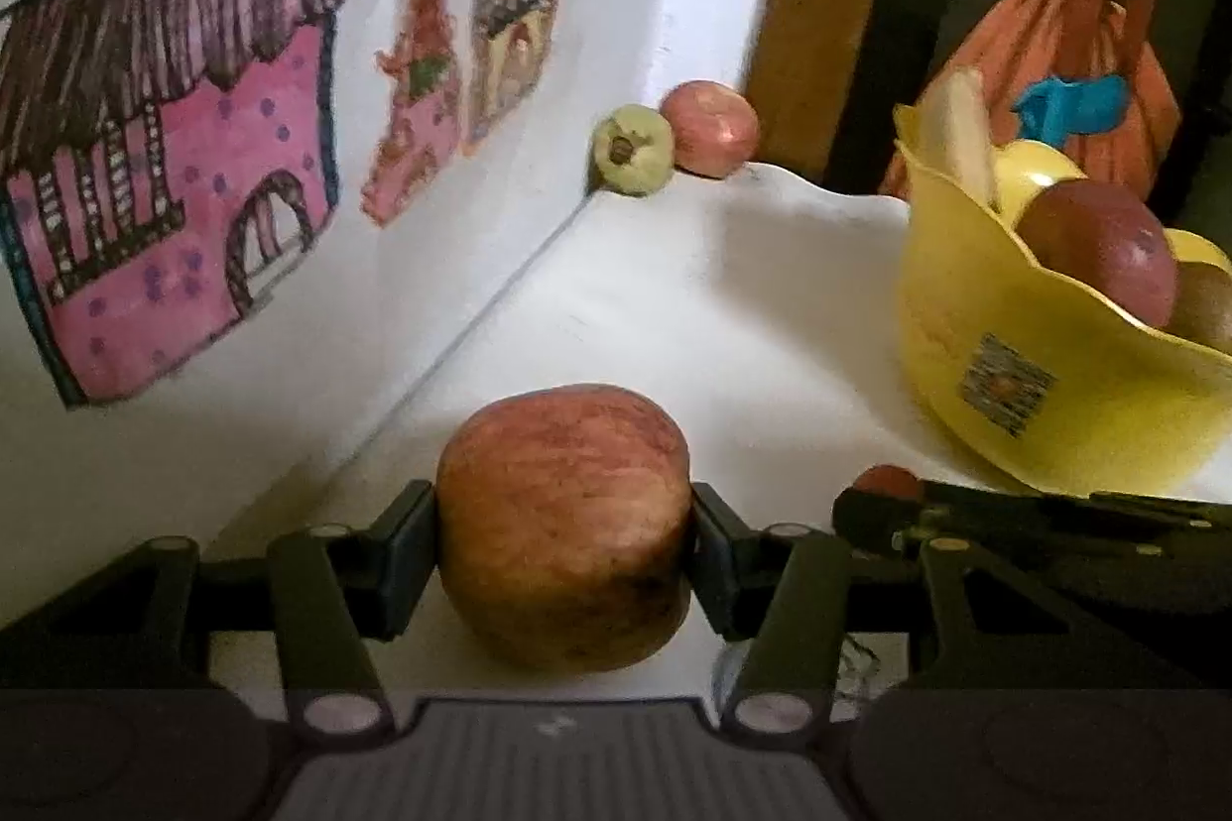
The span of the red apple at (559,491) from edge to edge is 49 millimeters.
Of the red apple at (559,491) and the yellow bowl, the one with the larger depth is the yellow bowl.
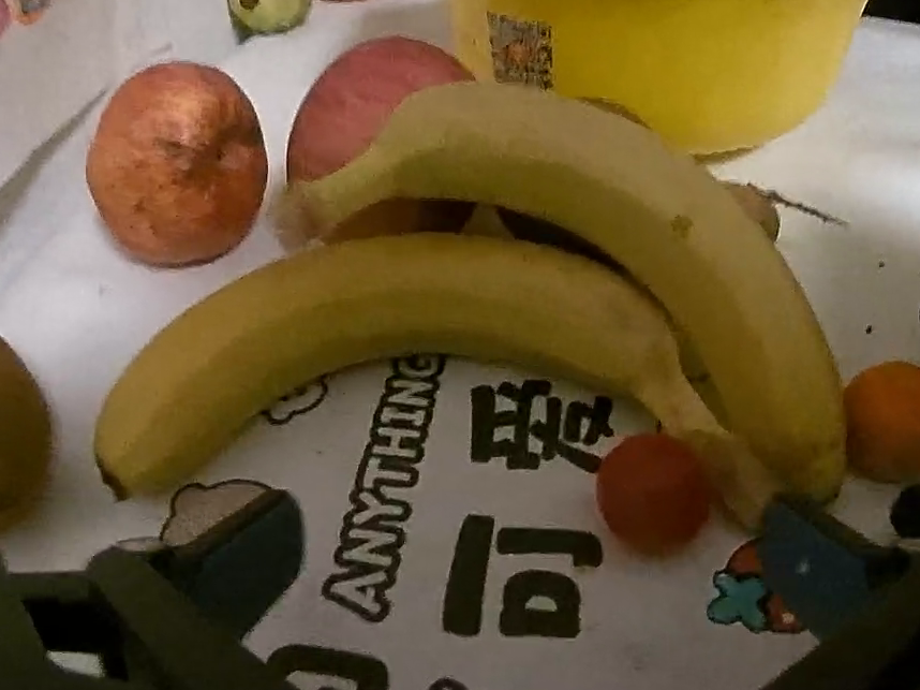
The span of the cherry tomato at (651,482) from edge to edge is 26 millimeters.
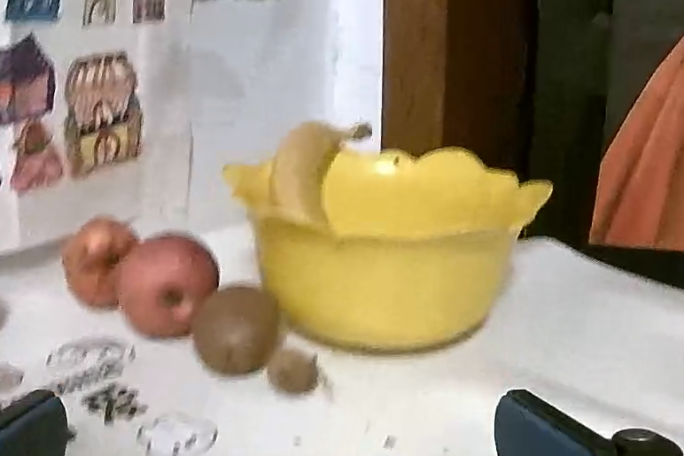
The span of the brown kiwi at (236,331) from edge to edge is 54 millimeters.
